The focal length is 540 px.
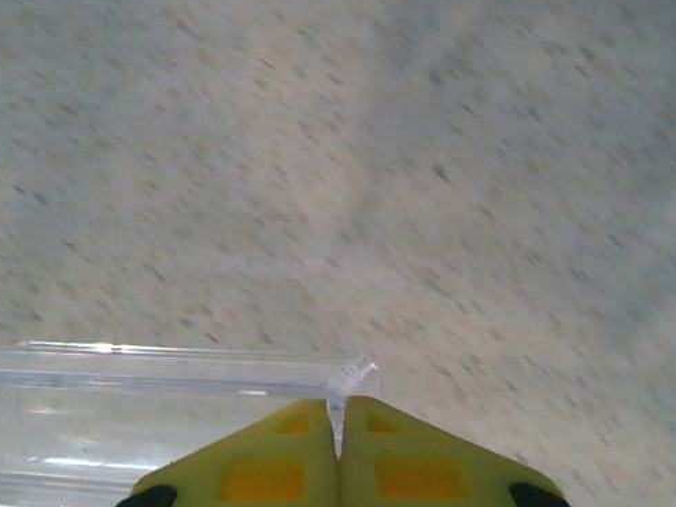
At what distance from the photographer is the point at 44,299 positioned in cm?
22.1

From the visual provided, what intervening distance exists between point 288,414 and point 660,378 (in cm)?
13.9

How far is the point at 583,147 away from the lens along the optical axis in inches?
6.67

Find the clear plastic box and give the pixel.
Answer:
[96, 373]

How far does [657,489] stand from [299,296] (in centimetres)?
13.1

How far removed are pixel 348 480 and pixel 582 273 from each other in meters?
0.134

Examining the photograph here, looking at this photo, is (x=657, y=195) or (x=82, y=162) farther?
(x=82, y=162)

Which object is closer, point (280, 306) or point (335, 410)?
point (335, 410)

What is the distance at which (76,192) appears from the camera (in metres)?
0.214

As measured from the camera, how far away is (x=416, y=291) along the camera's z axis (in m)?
0.185

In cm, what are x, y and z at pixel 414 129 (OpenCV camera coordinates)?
(2.6, -4.2, 18.1)

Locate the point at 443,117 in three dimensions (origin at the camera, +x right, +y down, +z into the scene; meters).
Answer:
(0.035, -0.046, 0.179)

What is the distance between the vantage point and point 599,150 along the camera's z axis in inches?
6.63

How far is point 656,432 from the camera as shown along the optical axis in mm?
171

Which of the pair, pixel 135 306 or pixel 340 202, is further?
pixel 135 306

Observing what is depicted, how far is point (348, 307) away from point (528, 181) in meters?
0.074

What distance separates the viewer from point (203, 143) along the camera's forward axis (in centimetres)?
20.0

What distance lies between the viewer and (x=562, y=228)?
0.173 meters
